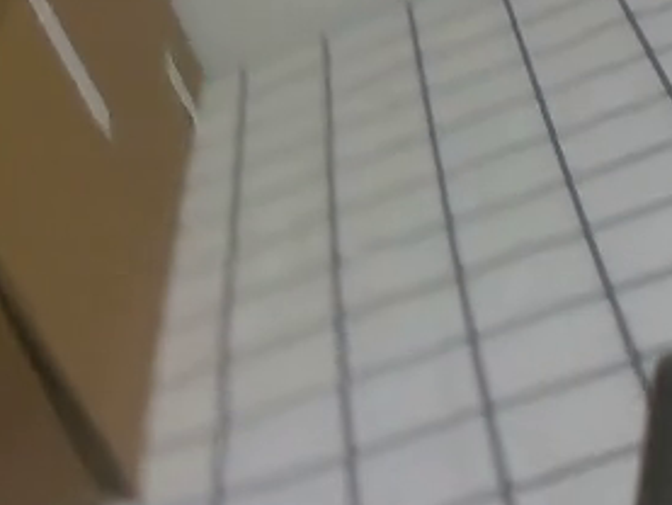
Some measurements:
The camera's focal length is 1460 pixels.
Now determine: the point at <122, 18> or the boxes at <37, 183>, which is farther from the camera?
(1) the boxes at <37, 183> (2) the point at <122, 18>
(2) the point at <122, 18>
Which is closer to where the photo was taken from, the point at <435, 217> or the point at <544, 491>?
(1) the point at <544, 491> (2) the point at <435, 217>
(1) the point at <544, 491>
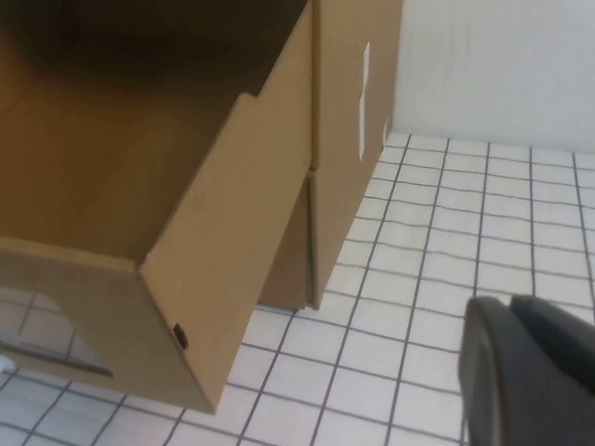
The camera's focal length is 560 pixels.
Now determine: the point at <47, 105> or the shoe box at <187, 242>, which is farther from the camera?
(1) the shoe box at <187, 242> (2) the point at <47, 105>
(2) the point at <47, 105>
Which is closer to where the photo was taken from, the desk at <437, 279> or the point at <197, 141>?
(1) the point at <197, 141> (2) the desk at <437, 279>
(1) the point at <197, 141>
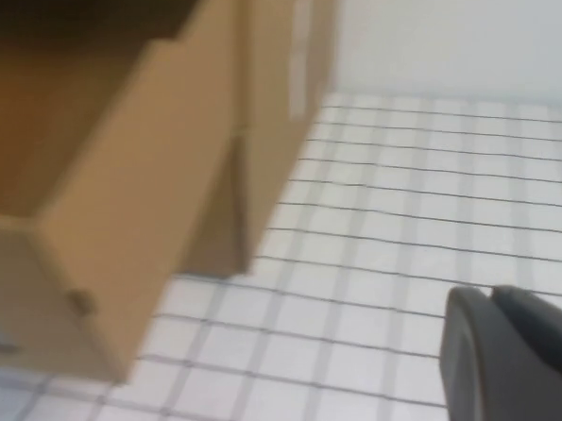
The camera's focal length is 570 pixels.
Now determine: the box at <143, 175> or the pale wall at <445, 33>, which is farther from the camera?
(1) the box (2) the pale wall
(2) the pale wall
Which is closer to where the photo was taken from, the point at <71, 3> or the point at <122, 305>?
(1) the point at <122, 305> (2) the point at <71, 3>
(1) the point at <122, 305>
